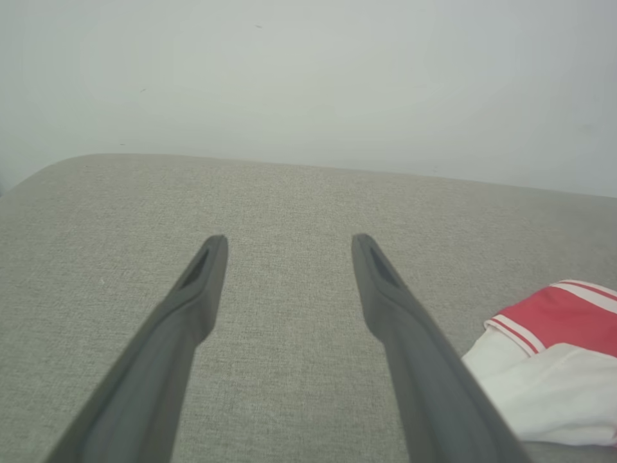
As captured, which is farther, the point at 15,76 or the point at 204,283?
the point at 15,76

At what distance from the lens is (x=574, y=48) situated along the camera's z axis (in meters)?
0.514

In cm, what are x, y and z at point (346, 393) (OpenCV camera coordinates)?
(2.4, 10.4, 20.5)

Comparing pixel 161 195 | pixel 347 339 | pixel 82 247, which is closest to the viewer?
pixel 347 339

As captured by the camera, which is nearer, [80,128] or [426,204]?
[426,204]

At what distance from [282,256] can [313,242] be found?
0.037 m

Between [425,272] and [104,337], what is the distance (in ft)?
0.867

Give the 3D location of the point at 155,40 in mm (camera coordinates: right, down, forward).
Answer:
(-256, -319, 503)

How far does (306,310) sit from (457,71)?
51.4cm

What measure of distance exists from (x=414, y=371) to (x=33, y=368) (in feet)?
0.814

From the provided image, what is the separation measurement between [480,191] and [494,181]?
277 millimetres

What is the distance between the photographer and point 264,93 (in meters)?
0.557

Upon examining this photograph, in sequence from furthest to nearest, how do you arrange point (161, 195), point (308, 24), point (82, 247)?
1. point (308, 24)
2. point (161, 195)
3. point (82, 247)

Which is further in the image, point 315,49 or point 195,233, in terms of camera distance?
point 315,49

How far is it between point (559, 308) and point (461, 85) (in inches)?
17.46

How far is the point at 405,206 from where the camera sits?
0.386 meters

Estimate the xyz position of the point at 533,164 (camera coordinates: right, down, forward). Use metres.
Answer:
(0.462, -0.138, 0.644)

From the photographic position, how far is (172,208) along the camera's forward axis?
339mm

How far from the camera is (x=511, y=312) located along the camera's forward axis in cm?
25.4

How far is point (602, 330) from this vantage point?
9.22 inches

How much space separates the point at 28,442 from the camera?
0.547 ft

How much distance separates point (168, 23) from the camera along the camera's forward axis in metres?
0.487

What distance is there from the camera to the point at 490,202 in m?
0.418
